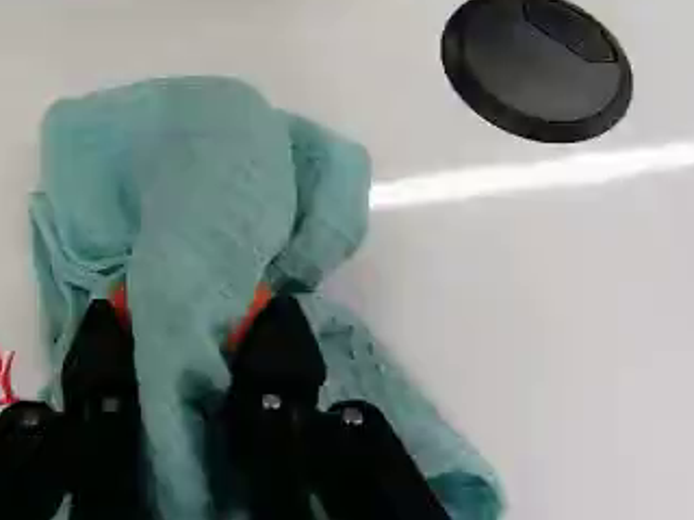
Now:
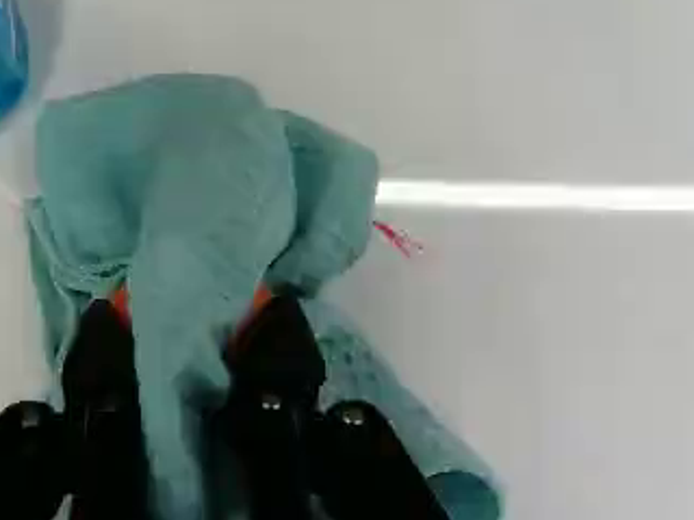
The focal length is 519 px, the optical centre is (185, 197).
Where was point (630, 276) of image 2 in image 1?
hidden
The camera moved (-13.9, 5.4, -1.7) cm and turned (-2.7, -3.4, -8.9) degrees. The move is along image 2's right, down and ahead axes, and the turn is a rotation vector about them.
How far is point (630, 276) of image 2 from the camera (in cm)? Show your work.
Same point in image 1: hidden, so can't triangulate
Depth: about 21.3 cm
